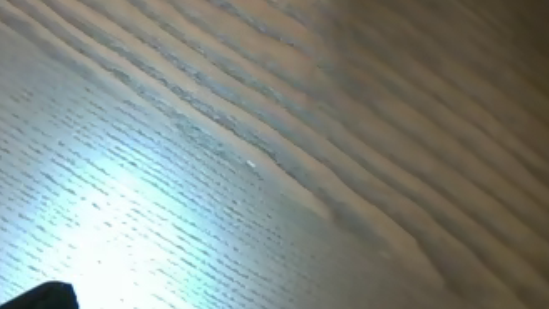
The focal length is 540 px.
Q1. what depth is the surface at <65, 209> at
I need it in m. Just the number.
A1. 0.240

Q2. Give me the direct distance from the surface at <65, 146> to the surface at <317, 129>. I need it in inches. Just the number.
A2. 4.1

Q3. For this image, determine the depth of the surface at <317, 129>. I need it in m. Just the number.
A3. 0.229

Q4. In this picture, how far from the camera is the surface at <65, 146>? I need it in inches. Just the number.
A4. 9.2

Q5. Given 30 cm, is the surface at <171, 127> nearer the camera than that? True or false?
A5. True.

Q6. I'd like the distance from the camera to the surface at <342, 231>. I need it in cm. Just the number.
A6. 23.9

